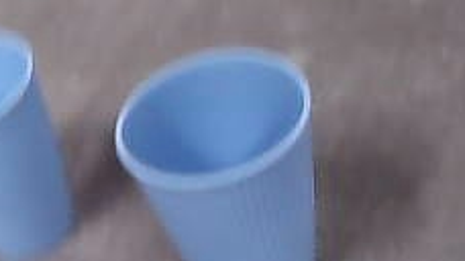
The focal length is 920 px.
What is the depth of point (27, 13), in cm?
68.9
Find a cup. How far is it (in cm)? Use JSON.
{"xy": [213, 135], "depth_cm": 42.9}
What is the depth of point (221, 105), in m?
0.42
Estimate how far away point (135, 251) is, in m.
0.48
